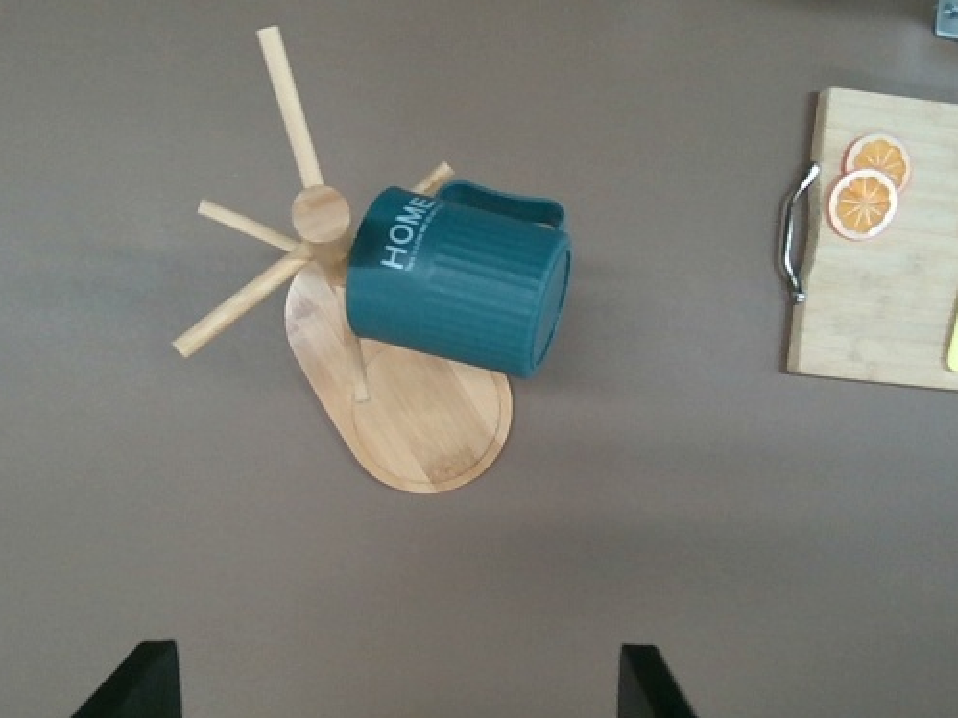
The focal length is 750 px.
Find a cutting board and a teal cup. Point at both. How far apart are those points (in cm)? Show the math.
Cutting board: pixel (876, 313), depth ≈ 62.6 cm
Teal cup: pixel (459, 273), depth ≈ 34.8 cm
Difference across the image ≈ 35.9 cm
Depth difference = 62.6 - 34.8 = 27.8 cm
Distance = √(difference across the image² + depth difference²) = √(35.9² + 27.8²) = 45.4 cm
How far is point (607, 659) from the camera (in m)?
0.636
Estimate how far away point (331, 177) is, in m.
0.592
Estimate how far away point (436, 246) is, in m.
0.350
